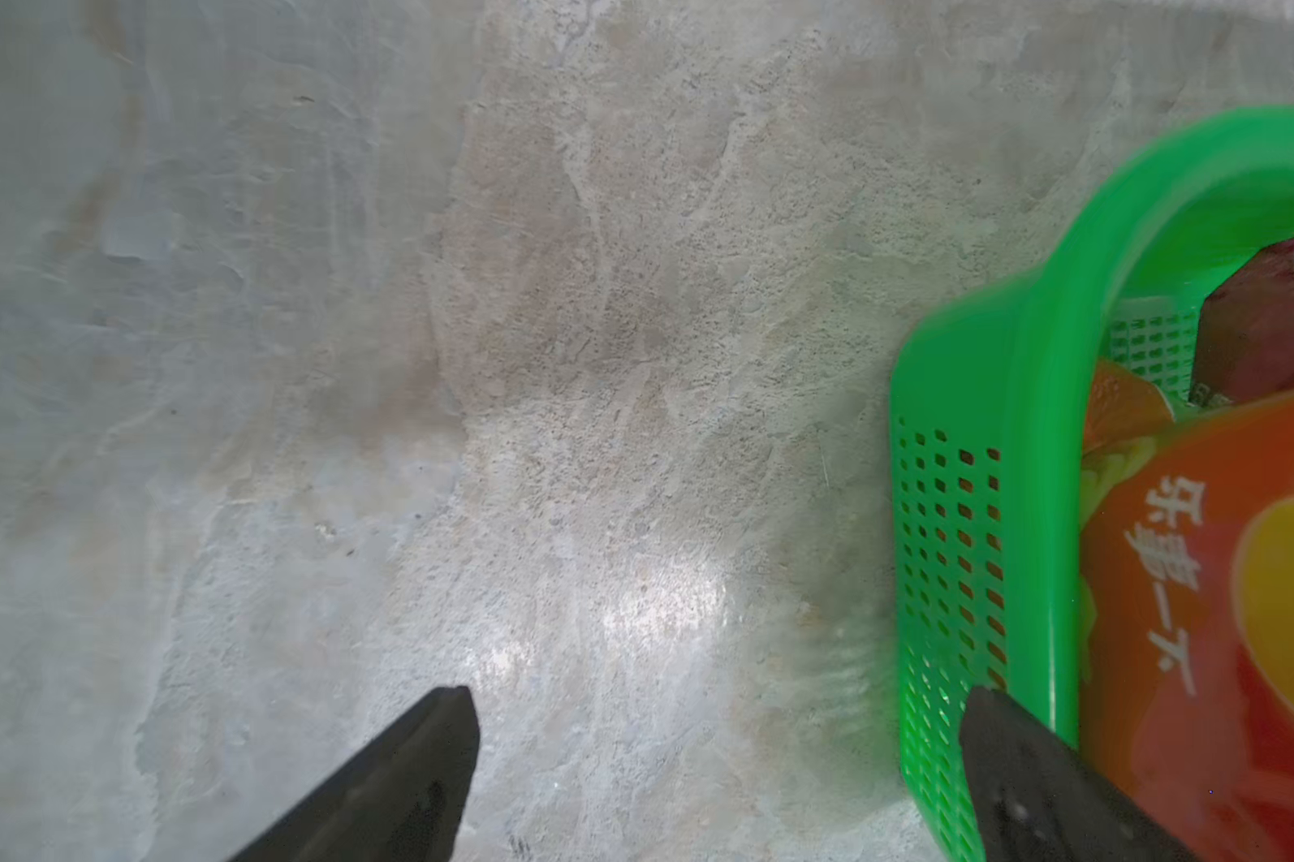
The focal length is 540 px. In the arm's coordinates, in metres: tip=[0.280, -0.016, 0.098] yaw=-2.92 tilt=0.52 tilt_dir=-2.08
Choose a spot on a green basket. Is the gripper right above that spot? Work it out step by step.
Green basket: at (1232, 183)
Spot straight below the gripper: (627, 540)
Gap right in the image: about 0.117 m
Gap up in the image: about 0.093 m
Image right, in the arm's axes = (cos(yaw), sin(yaw)) = (cos(-2.92), sin(-2.92)) = (-0.976, -0.220)
Image up, in the arm's axes = (-sin(yaw), cos(yaw)) = (0.220, -0.976)
Move = gap right * image right + gap up * image up = 0.117 * (-0.976, -0.220) + 0.093 * (0.220, -0.976) = (-0.094, -0.117) m
Target = tip + move = (0.280, -0.016) + (-0.094, -0.117) = (0.186, -0.133) m
Distance to move = sqrt((-0.094)^2 + (-0.117)^2) = 0.150 m
Lined up (within 0.02 m)? 0.150 >= 0.02, so no
